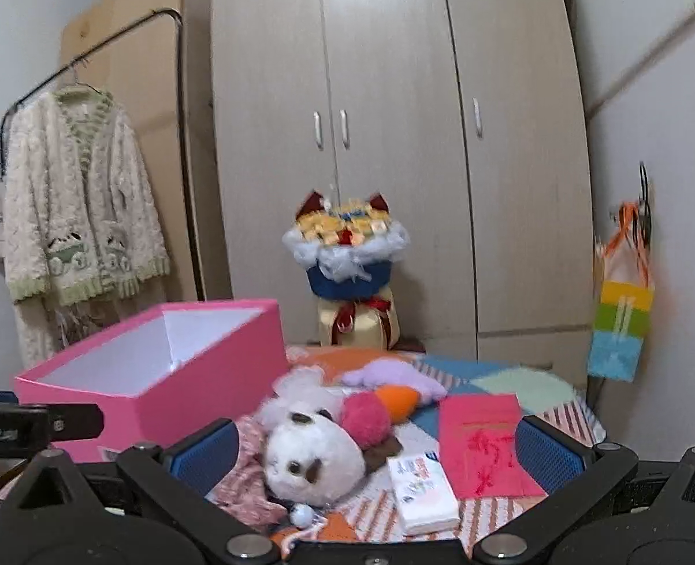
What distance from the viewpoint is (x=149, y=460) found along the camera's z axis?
0.250 feet

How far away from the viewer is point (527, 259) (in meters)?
1.099

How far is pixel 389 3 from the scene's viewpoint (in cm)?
103.6

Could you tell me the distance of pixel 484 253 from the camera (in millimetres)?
1118

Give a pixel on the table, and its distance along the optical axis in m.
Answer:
(554, 407), 0.430 m

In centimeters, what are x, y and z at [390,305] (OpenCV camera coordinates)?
(9.8, 5.3, 99.1)

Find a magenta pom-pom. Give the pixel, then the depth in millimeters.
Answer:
(367, 418), 365 millimeters

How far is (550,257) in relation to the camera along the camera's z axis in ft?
3.566

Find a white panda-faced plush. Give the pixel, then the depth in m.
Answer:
(309, 456), 0.294 m

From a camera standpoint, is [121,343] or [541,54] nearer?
[121,343]

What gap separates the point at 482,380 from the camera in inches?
20.70

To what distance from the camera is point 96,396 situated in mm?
296

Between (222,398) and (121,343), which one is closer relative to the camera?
(222,398)

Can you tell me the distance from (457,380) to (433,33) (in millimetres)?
963

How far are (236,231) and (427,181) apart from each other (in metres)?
0.557

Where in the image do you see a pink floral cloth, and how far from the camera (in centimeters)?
(248,479), 28.3 centimeters

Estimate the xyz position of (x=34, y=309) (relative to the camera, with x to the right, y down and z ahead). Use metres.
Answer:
(-0.863, 0.050, 0.958)

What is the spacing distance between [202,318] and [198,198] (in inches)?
35.98

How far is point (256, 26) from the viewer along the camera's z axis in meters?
1.110

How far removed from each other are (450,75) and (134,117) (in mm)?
1070

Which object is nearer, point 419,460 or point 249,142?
point 419,460
